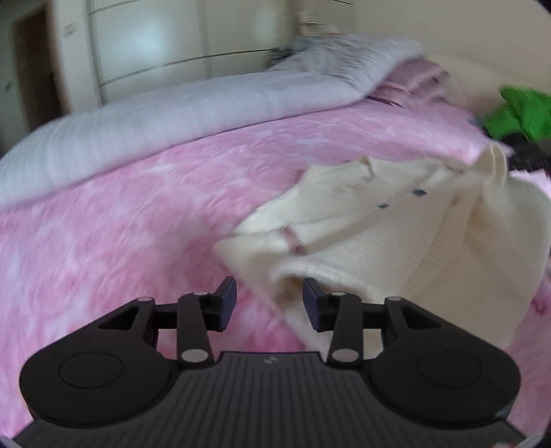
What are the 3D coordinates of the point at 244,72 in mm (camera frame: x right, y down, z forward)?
(-221, -1295, 1977)

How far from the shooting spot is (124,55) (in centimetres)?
141.6

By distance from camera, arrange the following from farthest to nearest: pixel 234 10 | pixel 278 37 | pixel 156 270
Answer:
pixel 278 37
pixel 234 10
pixel 156 270

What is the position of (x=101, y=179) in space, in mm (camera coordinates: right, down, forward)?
(-417, -103, 532)

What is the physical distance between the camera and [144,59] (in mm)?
1517

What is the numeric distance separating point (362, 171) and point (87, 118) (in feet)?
2.696

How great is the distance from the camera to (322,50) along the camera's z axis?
1083mm

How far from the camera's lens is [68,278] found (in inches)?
10.71

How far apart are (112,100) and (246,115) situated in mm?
1572

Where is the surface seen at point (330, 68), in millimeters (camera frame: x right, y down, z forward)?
(259, -657, 947)

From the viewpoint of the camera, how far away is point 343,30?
157.7 cm

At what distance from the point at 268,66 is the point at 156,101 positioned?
1.705m

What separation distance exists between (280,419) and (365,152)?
564 mm

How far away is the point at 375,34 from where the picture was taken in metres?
1.000

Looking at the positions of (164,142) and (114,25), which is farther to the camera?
(114,25)

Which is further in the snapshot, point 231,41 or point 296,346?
point 231,41

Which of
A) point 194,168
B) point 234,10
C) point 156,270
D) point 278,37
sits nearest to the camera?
point 156,270

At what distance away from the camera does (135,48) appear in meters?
1.430

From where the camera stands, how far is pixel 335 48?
3.398ft

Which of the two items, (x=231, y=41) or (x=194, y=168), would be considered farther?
(x=231, y=41)

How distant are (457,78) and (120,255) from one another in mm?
1501

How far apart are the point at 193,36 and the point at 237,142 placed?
1.722 m

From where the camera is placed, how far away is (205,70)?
1.819 meters
